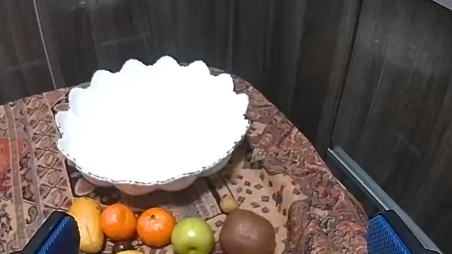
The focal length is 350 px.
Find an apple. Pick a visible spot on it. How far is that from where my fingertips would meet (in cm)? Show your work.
Where the fingertips would meet: pixel (225, 206), depth ≈ 12.9 cm
Apple: pixel (193, 238), depth ≈ 36.4 cm
Ahead = object depth - fingertip depth = 36.4 - 12.9 = 23.5 cm
Right of the fingertips ≈ -3.2 cm
Down from the fingertips ≈ 10.3 cm
Total distance = √(ahead² + right² + down²) = √(23.5² + (-3.2)² + 10.3²) = 25.9 cm
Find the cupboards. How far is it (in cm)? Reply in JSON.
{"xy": [127, 10], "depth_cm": 71.1}
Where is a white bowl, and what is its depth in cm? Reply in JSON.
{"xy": [156, 129], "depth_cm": 55.2}
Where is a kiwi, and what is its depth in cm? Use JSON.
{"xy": [247, 237], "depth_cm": 36.2}
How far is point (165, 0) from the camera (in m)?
0.738
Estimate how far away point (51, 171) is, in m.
0.479
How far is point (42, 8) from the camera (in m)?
0.618
